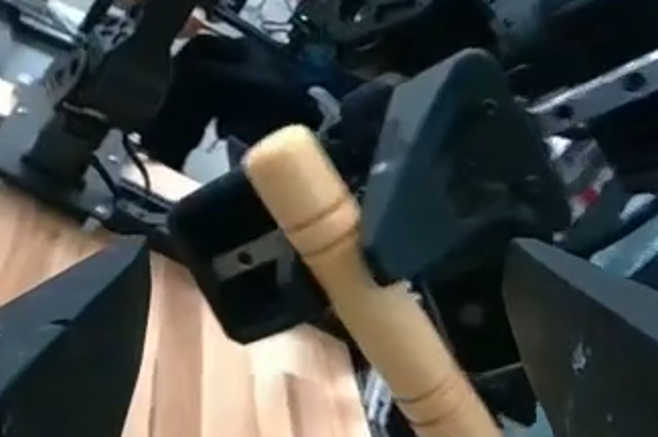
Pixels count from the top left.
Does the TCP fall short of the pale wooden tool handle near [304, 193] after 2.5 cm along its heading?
yes
